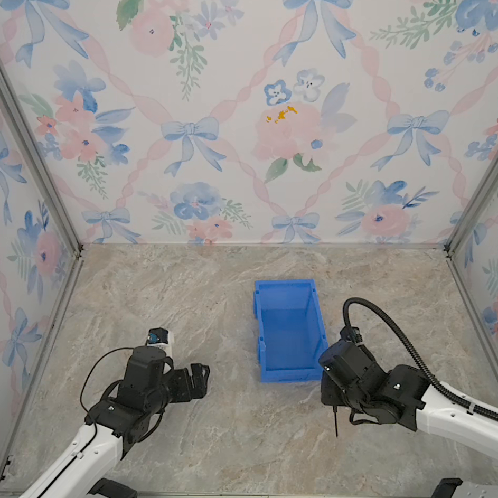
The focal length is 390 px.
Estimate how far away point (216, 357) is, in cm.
99.0
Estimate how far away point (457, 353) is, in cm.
99.1
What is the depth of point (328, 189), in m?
1.106
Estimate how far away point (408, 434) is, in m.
0.872
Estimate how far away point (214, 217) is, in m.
1.180
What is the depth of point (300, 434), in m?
0.871
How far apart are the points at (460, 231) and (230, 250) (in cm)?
69.5
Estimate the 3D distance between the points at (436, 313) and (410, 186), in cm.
36.0
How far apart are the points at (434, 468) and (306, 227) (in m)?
0.712
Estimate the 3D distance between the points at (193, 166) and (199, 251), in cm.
26.7
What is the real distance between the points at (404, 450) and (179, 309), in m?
0.639
